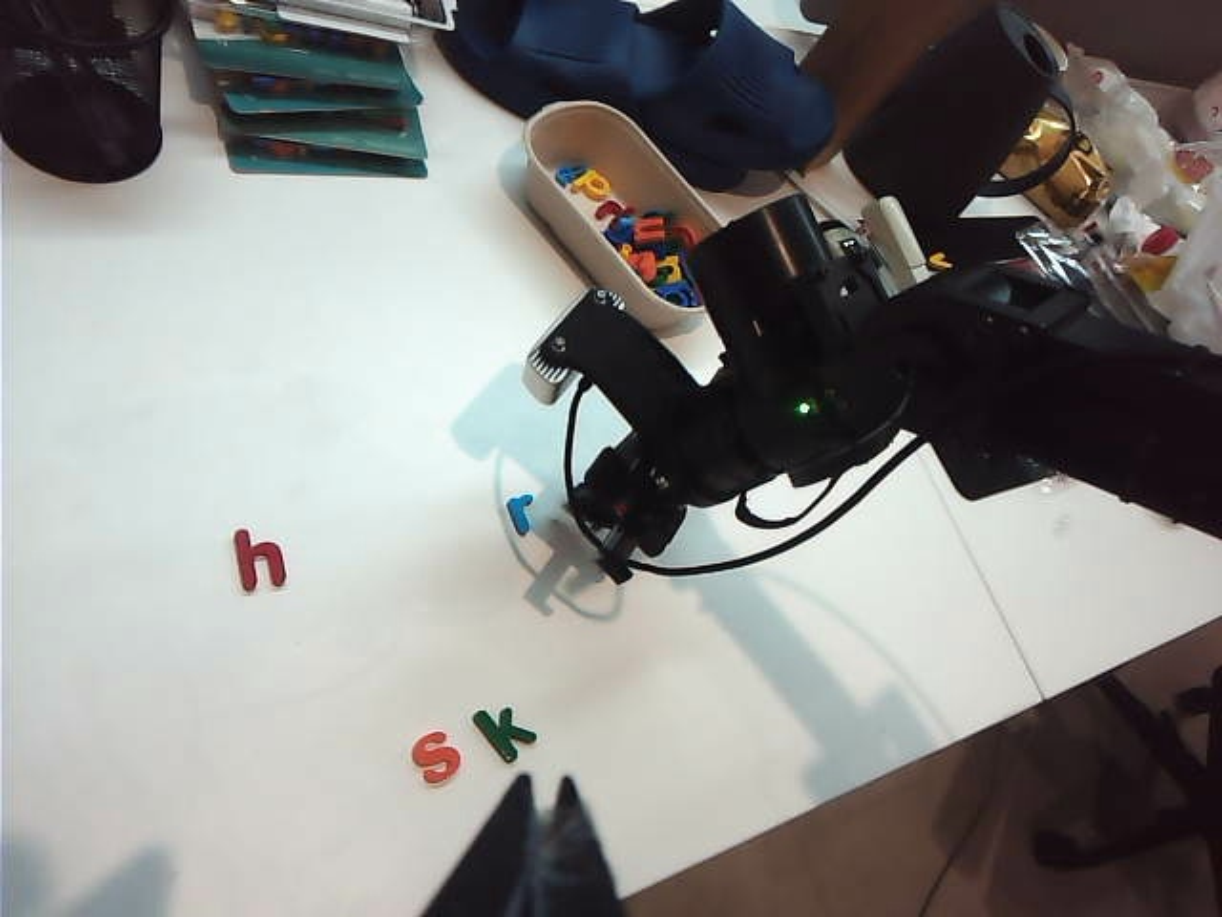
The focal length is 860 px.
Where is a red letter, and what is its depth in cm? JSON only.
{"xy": [440, 759], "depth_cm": 43.7}
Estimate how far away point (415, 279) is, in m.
0.570
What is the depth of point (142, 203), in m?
0.509
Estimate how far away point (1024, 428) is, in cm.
31.2
